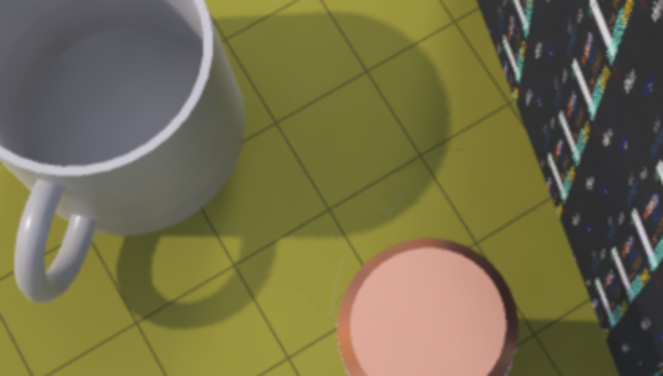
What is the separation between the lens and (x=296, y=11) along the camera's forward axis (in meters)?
0.578

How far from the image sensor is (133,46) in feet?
1.885

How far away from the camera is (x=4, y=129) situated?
21.26 inches

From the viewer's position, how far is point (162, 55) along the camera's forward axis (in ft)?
1.879

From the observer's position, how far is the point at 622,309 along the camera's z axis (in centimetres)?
47.9

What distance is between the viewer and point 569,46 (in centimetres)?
42.4

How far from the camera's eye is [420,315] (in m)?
0.405

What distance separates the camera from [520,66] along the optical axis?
521 mm

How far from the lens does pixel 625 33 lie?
0.352m
